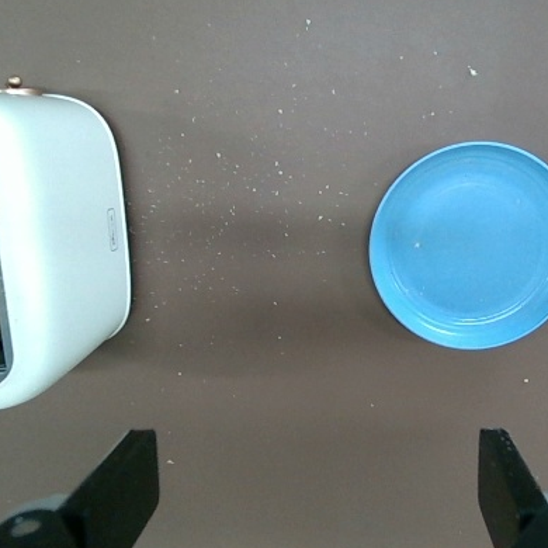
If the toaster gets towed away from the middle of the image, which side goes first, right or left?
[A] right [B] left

B

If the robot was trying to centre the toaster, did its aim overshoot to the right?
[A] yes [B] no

A

